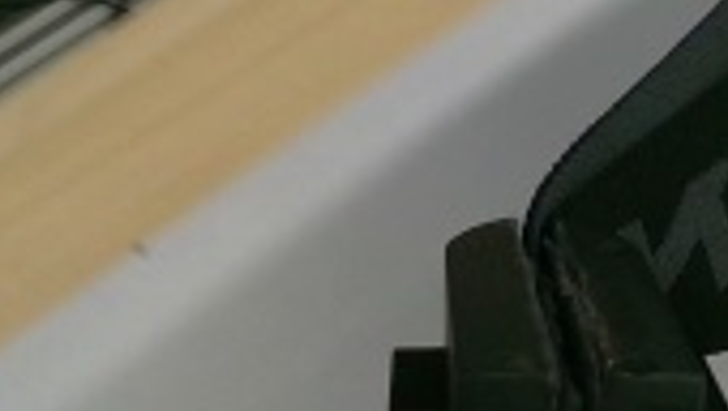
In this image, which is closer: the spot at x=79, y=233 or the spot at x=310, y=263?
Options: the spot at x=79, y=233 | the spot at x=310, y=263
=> the spot at x=310, y=263
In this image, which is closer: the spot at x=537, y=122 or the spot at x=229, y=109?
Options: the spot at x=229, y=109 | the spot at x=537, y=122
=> the spot at x=537, y=122
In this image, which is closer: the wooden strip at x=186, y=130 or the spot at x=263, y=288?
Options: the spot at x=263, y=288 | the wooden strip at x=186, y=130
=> the spot at x=263, y=288
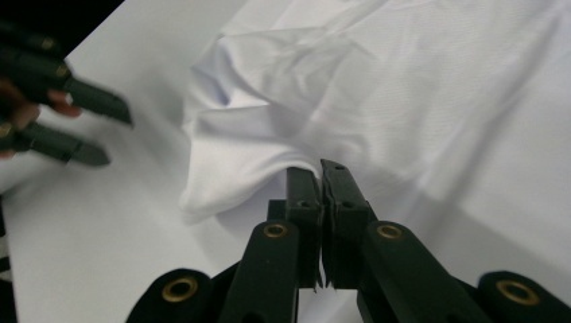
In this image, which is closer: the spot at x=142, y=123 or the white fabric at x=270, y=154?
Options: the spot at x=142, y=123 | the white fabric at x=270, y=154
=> the white fabric at x=270, y=154
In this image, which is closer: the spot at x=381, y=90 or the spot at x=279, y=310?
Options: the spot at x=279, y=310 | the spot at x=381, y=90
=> the spot at x=279, y=310
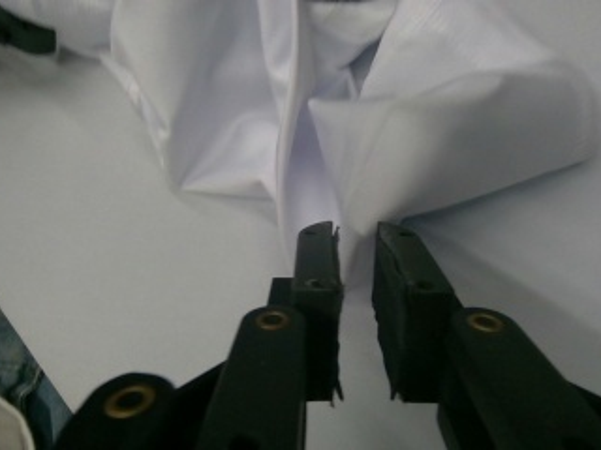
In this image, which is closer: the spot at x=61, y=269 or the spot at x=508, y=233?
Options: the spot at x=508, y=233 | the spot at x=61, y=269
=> the spot at x=508, y=233
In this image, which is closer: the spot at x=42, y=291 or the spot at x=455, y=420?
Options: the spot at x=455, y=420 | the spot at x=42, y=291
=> the spot at x=455, y=420
